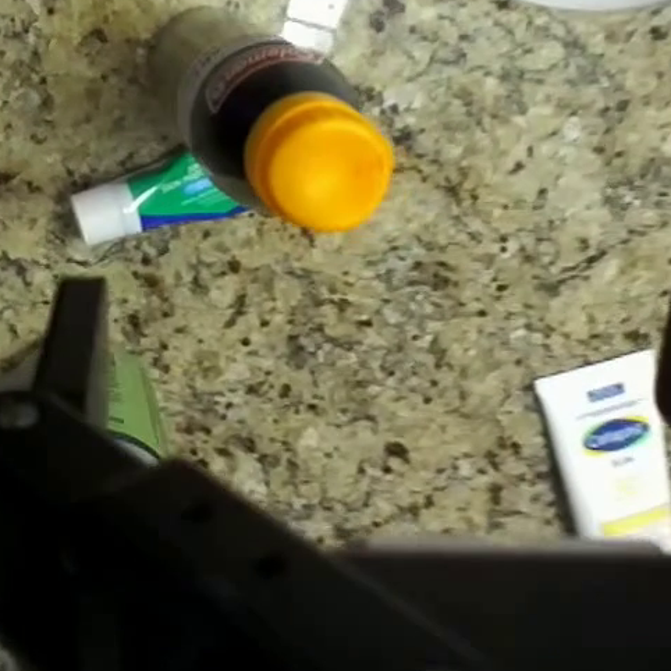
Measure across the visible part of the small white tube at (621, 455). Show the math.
Physical size ≈ 5.4 cm
Edge pixels: (556, 463), (666, 450)
Size in pixels = √((666 - 556)² + (463 - 450)²) = 111 px
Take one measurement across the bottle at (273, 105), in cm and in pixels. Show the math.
Physical size ≈ 4.8 cm
Edge pixels: (233, 198), (299, 48)
Size in pixels = √((299 - 233)² + (198 - 48)²) = 164 px
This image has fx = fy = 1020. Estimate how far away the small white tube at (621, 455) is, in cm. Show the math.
Depth = focal length × physical size / size in pixels = 1020 × 5.4 / 111 = 49.6 cm
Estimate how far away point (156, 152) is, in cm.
44.8
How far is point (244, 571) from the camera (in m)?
0.084
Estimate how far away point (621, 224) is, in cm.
48.5
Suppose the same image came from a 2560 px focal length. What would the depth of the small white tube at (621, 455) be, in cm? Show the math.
Depth = focal length × physical size / size in pixels = 2560 × 5.4 / 111 = 124.5 cm
